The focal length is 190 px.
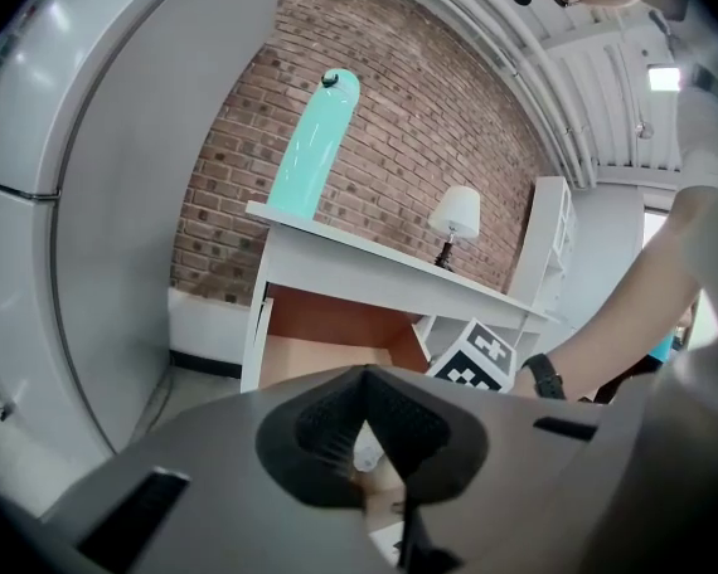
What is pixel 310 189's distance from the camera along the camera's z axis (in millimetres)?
216

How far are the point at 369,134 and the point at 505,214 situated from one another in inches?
48.15

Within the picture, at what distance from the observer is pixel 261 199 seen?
63.4 centimetres

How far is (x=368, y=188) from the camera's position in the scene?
30.43 inches

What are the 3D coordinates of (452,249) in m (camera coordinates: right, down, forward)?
(0.573, -0.222, 1.072)

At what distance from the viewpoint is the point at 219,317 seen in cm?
67.7

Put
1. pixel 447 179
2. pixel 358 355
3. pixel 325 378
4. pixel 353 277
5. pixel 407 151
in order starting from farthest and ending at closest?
pixel 447 179, pixel 407 151, pixel 358 355, pixel 353 277, pixel 325 378

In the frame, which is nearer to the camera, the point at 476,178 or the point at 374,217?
the point at 374,217

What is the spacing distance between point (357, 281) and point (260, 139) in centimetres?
72.0

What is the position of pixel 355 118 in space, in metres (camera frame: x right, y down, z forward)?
(-0.016, -0.726, 0.647)

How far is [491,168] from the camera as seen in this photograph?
1.011 metres

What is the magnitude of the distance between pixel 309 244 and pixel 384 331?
0.242m

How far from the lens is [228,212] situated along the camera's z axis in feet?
1.974

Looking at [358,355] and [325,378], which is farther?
[358,355]

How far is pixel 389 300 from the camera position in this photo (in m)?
0.311

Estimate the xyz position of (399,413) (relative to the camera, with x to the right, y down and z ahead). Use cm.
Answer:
(1.9, 5.9, 7.9)

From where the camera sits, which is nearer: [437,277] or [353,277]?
[353,277]

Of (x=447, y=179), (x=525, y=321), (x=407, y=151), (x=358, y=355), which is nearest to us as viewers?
(x=358, y=355)

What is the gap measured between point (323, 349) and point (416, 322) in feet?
0.642

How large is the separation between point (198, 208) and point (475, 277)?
1614 millimetres

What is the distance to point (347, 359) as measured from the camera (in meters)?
0.372

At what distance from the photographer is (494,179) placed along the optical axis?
104.9 cm

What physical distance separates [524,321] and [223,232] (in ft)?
3.780
